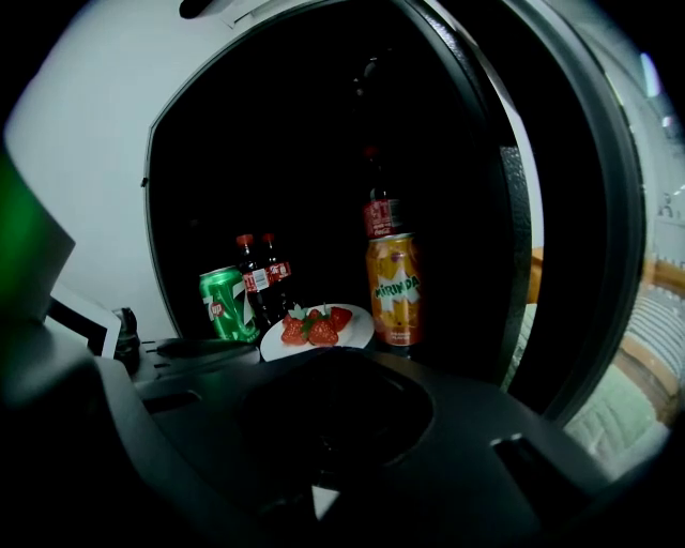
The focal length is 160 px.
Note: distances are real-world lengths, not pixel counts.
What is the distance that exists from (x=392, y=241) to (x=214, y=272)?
0.212 m

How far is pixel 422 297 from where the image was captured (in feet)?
0.459

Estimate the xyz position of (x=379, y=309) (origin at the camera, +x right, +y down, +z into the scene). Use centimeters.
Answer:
(3.6, 3.8, 15.6)

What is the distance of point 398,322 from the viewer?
0.146m

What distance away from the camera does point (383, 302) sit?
0.151 meters

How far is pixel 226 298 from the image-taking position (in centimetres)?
17.5

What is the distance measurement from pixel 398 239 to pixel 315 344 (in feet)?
0.443

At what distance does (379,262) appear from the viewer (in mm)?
146

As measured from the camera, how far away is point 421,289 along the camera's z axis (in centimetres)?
13.9

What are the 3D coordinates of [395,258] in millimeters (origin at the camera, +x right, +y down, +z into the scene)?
(45, -12, 137)

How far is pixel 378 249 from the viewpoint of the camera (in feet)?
0.479

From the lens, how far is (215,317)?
17.1 centimetres

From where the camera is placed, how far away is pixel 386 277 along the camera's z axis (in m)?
0.143

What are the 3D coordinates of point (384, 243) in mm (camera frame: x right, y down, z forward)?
(37, -26, 141)
